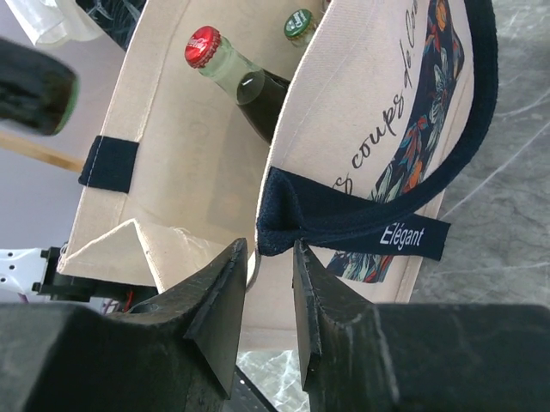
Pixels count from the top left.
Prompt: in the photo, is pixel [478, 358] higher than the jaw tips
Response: No.

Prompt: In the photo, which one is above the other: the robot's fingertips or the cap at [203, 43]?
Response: The cap at [203, 43] appears above the robot's fingertips in the photo.

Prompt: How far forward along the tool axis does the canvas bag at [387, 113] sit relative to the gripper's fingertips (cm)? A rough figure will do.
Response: Looks like 8 cm.

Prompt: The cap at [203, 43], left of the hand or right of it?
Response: The cap at [203, 43]? left.

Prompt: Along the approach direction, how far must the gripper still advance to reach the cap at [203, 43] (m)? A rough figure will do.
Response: Roughly 0.13 m ahead of the tips.

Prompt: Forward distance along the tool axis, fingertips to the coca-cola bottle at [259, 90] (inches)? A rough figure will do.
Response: About 5 in, forward only.

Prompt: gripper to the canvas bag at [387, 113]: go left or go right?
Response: My answer: right.

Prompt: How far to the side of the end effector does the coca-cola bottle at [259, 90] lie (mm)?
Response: About 12 mm to the left.

